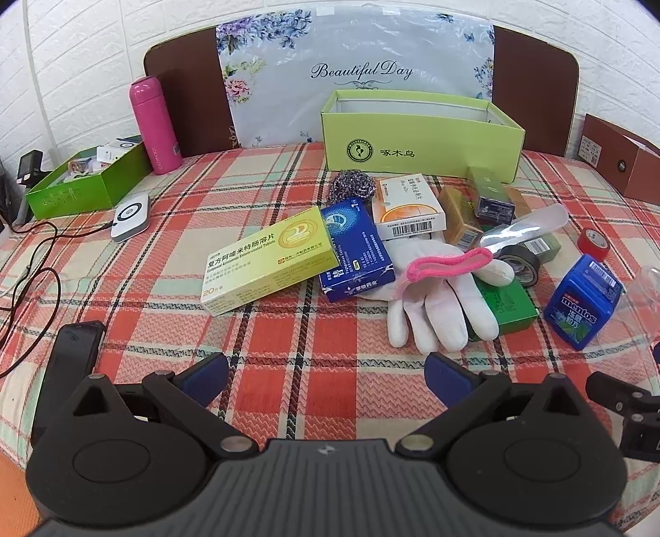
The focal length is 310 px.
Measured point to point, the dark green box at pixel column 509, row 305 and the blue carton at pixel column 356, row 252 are five inches apart.
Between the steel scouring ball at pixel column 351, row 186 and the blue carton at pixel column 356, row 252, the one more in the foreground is the blue carton.
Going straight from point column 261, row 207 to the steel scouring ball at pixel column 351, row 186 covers five inches.
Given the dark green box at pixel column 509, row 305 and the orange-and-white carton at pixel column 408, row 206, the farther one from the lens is the orange-and-white carton.
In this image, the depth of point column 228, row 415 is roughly seven inches.
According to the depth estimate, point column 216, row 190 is sixteen inches from the camera.
